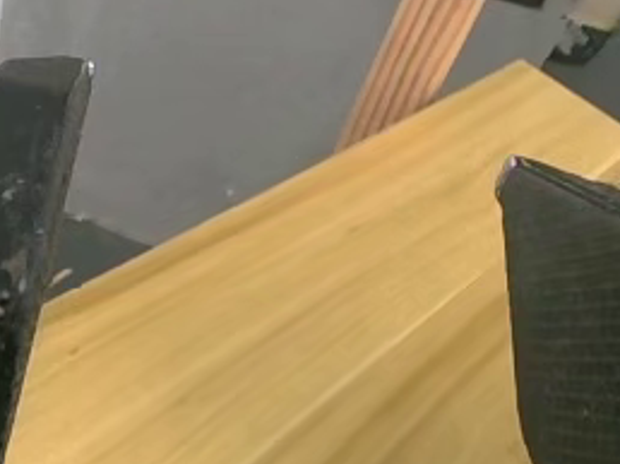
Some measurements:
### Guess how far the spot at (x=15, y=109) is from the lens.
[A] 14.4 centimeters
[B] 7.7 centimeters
B

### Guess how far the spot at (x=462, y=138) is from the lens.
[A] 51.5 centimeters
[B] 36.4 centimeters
A

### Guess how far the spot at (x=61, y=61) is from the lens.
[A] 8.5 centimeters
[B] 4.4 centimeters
A

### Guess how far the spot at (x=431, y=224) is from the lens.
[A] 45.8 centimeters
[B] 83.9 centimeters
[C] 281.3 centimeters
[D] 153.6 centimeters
A

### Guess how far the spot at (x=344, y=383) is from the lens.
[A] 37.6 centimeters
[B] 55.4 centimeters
A

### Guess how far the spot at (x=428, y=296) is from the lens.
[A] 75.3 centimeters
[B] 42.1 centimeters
B

